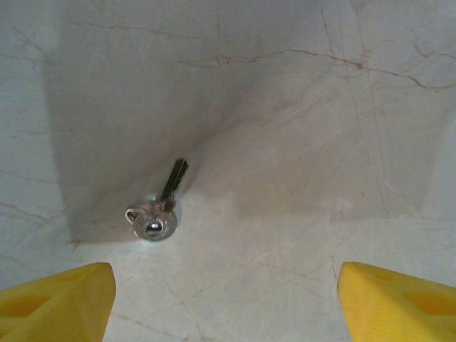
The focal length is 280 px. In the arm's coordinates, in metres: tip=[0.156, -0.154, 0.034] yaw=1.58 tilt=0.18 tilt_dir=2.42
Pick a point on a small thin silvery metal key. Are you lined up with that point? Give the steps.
Small thin silvery metal key: at (152, 219)
Going straight down, the gripper lands at: (220, 244)
Offset right in the image ≈ -0.025 m
Offset up in the image ≈ 0.013 m
Image right, in the arm's axes = (cos(yaw), sin(yaw)) = (cos(1.58), sin(1.58)) = (-0.009, 1.000)
Image up, in the arm's axes = (-sin(yaw), cos(yaw)) = (-1.000, -0.009)
Move = offset right * image right + offset up * image up = -0.025 * (-0.009, 1.000) + 0.013 * (-1.000, -0.009) = (-0.013, -0.025) m
Target = tip + move = (0.156, -0.154) + (-0.013, -0.025) = (0.143, -0.179) m
Length of the move = sqrt((-0.013)^2 + (-0.025)^2) = 0.028 m
Lined up (within 0.02 m)? 0.028 >= 0.02, so no
